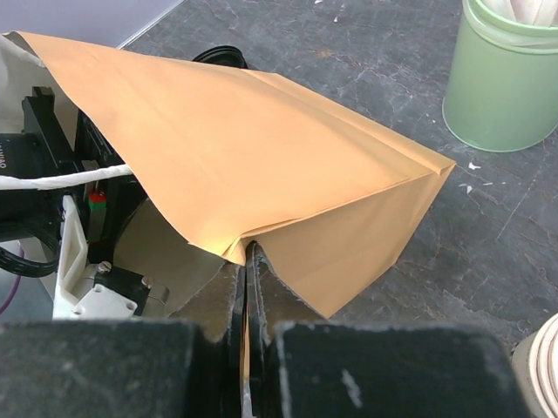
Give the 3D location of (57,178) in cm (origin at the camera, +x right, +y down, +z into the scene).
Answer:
(-9.4, -1.3, 15.3)

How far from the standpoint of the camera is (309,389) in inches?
1.20

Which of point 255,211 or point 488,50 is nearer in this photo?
point 255,211

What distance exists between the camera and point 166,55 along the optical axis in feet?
1.88

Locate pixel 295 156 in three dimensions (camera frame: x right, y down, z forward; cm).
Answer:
(0.7, -2.6, 18.4)

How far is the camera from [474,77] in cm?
32.3

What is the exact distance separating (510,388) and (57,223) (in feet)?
0.64

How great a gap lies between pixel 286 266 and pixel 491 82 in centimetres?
26.2

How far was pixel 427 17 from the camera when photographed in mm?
472

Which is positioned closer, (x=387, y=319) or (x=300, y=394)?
(x=300, y=394)

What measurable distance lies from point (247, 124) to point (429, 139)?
0.28 m

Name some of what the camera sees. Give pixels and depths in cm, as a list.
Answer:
- paper bag (249, 157): 17.1 cm

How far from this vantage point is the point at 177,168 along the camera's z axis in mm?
148

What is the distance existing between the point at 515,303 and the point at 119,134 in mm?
346

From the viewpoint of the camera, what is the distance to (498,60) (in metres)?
0.29

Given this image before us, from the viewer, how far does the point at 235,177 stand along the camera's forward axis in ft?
0.51

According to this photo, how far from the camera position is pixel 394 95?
1.455ft

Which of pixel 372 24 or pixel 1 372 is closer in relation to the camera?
pixel 1 372
